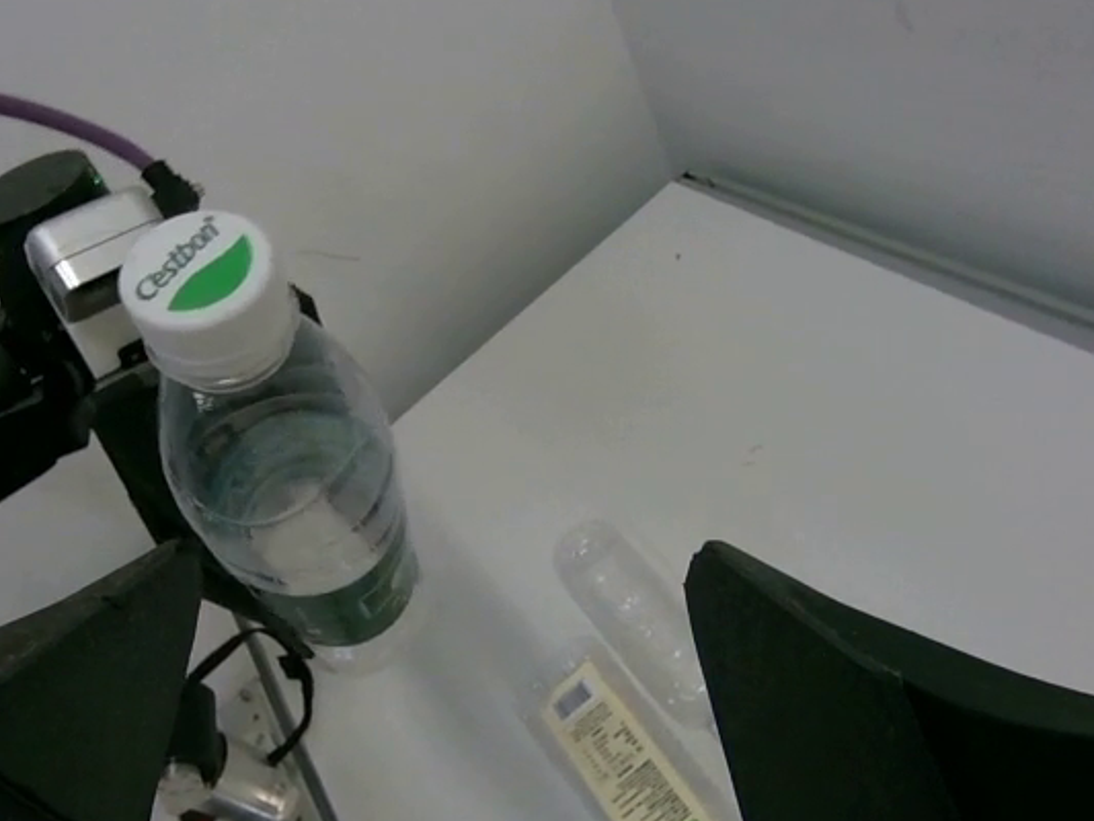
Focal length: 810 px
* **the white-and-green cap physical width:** 3.0 cm
